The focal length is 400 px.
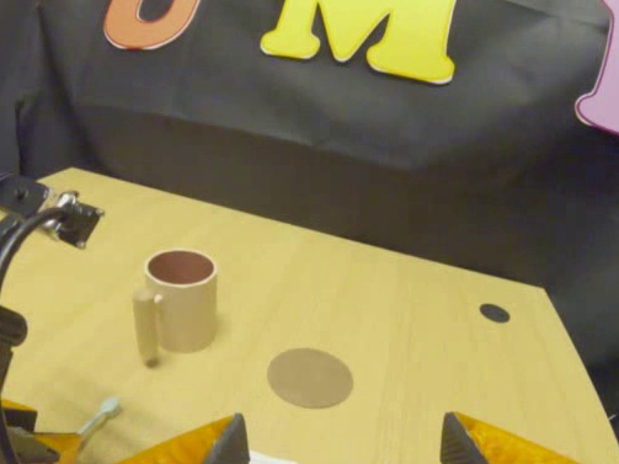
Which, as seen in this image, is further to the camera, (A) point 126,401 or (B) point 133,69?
(B) point 133,69

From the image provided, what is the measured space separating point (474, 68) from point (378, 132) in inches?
8.38

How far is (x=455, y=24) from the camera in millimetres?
537

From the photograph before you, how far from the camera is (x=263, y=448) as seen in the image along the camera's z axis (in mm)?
308

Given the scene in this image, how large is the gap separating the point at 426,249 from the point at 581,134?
38.2 centimetres

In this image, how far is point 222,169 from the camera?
0.763 metres

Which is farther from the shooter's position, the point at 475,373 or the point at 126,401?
the point at 475,373

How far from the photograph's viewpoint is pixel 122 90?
29.76 inches

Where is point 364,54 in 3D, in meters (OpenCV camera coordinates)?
(0.089, -0.354, 0.615)

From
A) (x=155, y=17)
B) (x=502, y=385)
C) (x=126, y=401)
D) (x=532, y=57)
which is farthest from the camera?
(x=155, y=17)

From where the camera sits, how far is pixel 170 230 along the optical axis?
0.681 metres

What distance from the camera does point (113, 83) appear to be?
75.6 centimetres

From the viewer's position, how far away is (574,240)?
0.600m

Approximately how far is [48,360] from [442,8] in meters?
0.815

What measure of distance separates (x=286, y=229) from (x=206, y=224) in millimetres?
158

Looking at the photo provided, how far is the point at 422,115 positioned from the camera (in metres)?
0.618

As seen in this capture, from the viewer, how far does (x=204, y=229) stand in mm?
713

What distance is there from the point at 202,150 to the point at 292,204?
8.83 inches

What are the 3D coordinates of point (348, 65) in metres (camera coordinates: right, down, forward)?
(0.062, -0.334, 0.631)

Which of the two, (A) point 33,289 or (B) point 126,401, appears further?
(A) point 33,289

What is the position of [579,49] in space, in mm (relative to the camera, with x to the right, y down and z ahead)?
(429, -352, 459)

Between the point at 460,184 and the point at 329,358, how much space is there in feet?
1.353

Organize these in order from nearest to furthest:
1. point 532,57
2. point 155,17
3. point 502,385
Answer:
point 502,385
point 532,57
point 155,17
